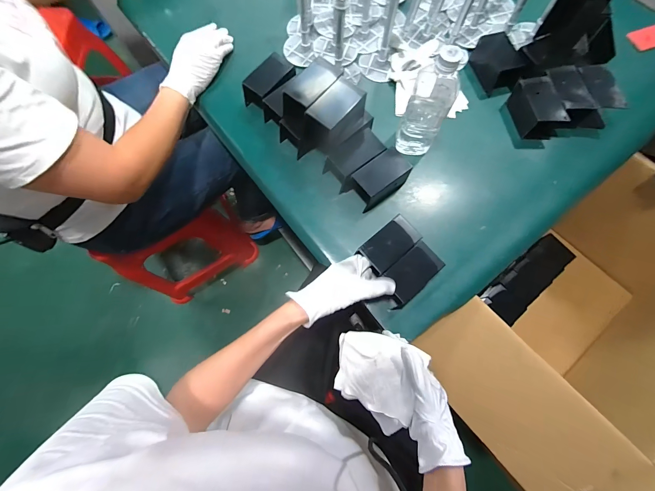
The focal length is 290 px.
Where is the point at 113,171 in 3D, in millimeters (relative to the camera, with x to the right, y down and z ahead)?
(-337, -117, 463)

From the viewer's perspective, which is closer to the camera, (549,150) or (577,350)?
(549,150)

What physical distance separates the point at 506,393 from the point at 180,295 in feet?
3.44

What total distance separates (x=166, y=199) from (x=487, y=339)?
2.394ft

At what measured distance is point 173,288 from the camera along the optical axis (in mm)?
1066

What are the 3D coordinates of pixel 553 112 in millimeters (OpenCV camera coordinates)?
(414, -244, 541)

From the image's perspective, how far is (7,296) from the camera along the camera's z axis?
1.23 meters

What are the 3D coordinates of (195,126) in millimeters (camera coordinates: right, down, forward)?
(-374, -337, 834)

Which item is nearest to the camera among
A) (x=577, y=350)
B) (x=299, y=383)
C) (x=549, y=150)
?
(x=549, y=150)

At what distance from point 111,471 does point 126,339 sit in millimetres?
1258

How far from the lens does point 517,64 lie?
58.3cm

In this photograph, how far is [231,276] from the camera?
1.24 m

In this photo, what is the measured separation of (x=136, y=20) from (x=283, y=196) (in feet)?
2.02

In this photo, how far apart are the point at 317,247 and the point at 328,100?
9.65 inches

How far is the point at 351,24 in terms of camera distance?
66.1 centimetres

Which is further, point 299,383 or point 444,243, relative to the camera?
point 299,383

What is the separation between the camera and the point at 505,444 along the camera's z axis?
0.56m

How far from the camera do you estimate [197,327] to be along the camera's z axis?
120.1 centimetres

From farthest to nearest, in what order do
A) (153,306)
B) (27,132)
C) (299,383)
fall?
(153,306), (299,383), (27,132)

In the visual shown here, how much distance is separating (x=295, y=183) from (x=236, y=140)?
0.517 ft

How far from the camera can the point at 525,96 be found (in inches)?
22.19

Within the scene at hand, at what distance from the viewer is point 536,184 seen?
0.56 meters

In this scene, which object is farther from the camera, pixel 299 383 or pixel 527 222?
pixel 299 383
